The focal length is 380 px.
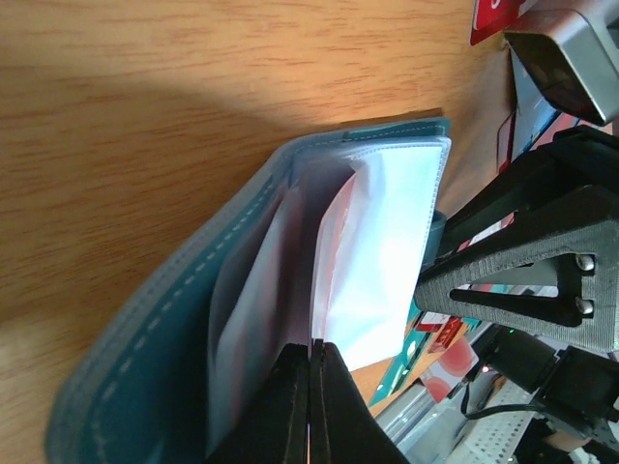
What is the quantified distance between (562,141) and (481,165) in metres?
0.038

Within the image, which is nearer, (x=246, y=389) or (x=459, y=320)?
(x=246, y=389)

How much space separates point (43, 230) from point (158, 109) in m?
0.031

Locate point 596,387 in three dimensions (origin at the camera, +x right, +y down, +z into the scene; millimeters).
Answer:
(298, 162, 386)

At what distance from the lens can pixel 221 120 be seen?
0.084 metres

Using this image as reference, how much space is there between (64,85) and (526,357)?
506mm

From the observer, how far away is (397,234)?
0.449ft

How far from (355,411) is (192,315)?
0.046 meters

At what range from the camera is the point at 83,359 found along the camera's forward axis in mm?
85

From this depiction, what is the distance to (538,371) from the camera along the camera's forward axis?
424mm

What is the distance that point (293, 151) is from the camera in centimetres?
10.1

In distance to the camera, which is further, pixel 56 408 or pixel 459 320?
pixel 459 320

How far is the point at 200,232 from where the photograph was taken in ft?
0.302

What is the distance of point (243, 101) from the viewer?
0.085 meters

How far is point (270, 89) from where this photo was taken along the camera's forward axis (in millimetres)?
89

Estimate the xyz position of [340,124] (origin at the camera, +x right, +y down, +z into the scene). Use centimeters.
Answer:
(1.0, -3.1, 11.1)

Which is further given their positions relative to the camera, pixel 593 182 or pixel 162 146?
pixel 593 182

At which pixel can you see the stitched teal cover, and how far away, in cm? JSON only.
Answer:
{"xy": [145, 348], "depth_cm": 8.5}
